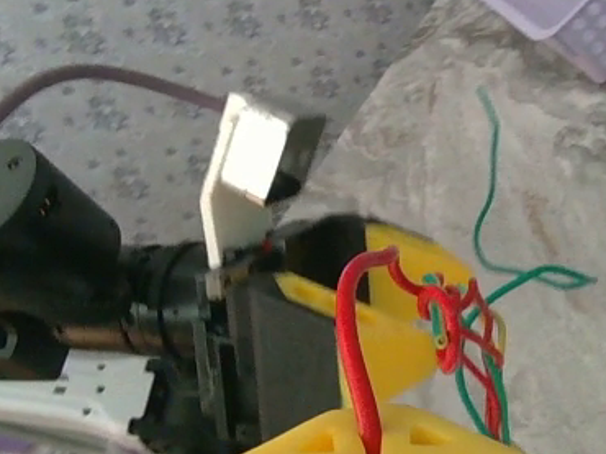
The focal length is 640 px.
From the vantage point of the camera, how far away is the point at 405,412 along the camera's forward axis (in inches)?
3.48

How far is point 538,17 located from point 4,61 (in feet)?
1.754

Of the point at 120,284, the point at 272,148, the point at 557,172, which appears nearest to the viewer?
the point at 272,148

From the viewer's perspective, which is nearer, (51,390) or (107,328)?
(107,328)

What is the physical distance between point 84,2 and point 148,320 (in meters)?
0.490

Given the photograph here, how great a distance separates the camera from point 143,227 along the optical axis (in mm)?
795

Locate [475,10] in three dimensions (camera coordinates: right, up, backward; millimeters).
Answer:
(188, 235, -670)

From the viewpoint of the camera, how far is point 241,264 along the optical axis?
11.01 inches

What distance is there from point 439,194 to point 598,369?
9.28 inches

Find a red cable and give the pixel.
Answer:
(356, 354)

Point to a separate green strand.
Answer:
(493, 158)

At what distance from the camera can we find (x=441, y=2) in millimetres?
732

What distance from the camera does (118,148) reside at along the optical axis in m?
0.747

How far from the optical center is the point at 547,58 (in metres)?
0.553

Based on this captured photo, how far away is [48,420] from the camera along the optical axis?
1.650ft

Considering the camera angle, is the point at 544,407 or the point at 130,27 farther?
the point at 130,27

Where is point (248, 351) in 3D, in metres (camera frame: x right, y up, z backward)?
(-0.020, -0.046, -0.241)

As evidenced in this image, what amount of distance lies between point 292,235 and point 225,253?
0.034m

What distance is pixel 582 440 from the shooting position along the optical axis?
0.385 metres
